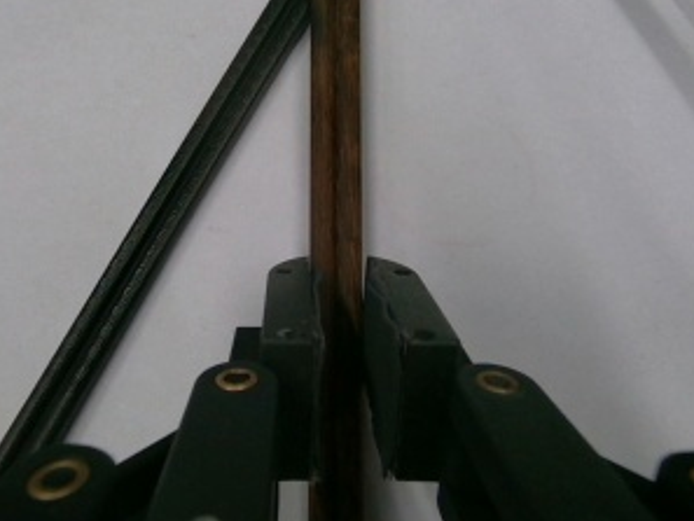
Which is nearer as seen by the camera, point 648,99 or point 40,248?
point 40,248

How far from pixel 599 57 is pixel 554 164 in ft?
0.126

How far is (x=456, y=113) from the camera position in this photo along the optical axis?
13.6 cm

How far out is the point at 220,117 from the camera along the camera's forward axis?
12.8 centimetres

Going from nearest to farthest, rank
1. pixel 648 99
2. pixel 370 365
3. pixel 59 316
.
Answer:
pixel 370 365
pixel 59 316
pixel 648 99

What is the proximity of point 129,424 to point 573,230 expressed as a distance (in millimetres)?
109

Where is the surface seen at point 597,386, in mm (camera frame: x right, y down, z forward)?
(52, 27, 113)

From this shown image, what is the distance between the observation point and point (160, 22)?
141 mm

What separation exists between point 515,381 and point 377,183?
6.3 cm

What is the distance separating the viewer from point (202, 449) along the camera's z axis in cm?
5.3

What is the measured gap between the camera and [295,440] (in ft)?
0.230

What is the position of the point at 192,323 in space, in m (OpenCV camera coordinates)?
(-0.035, 0.014, 0.110)

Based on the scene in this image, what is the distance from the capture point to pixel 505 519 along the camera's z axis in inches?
2.13

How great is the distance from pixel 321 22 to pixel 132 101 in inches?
2.16

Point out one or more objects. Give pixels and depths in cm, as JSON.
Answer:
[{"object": "brown chopsticks", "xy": [335, 157], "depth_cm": 11.7}]

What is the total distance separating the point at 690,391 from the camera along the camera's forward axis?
11.4 cm

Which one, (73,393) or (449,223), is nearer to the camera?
(73,393)

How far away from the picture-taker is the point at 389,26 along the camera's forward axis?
0.146m
